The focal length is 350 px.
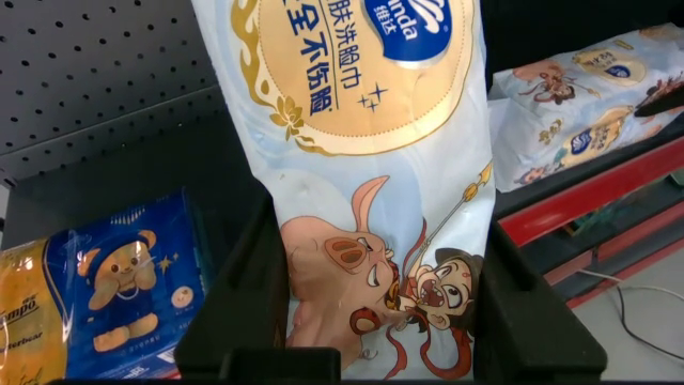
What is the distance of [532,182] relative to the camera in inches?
14.16

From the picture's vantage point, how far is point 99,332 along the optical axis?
0.259 metres

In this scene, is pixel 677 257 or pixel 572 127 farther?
pixel 677 257

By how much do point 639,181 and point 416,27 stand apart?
0.437 metres

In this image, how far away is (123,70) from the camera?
0.393 metres

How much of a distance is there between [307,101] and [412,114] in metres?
0.027

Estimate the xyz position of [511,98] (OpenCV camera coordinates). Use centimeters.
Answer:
(15.3, -9.0, 30.7)

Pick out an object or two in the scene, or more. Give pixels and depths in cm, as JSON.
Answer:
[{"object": "upright pack", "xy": [373, 160], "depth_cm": 9.2}]

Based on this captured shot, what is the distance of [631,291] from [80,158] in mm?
1550

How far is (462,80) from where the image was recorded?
3.55 inches

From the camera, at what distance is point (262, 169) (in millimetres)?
98

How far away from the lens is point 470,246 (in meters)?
0.099

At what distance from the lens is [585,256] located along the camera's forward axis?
762mm

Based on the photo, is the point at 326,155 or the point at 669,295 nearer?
the point at 326,155

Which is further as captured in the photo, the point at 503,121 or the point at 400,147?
the point at 503,121

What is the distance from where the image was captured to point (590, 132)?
12.20 inches

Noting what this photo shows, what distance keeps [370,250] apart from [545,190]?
327 mm

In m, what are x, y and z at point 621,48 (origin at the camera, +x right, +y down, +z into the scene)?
(0.274, -0.148, 0.335)
